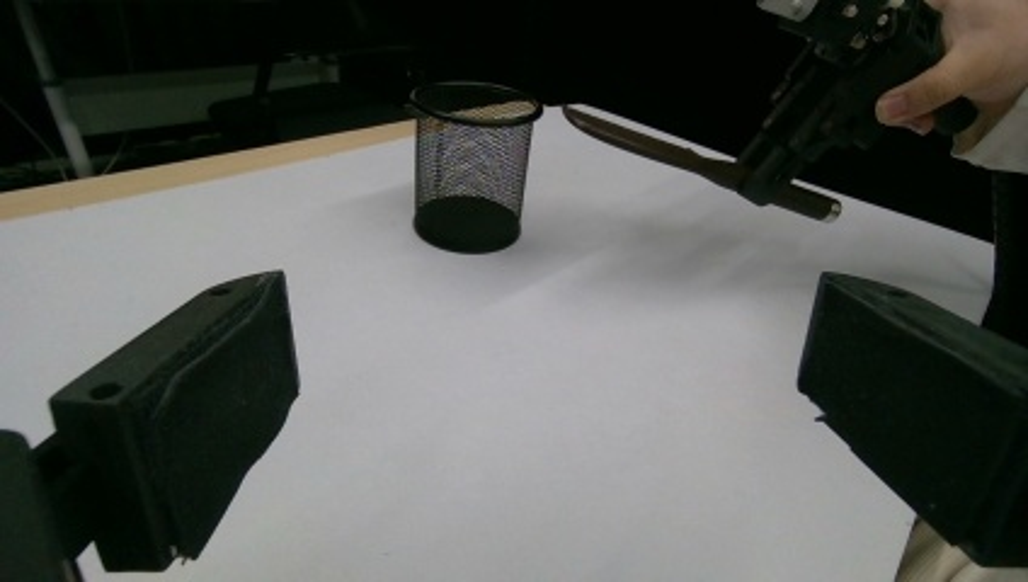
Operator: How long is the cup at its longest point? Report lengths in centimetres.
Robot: 12.8cm
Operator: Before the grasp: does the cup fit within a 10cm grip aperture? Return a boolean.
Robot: true
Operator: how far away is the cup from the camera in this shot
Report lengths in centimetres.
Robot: 36.5cm
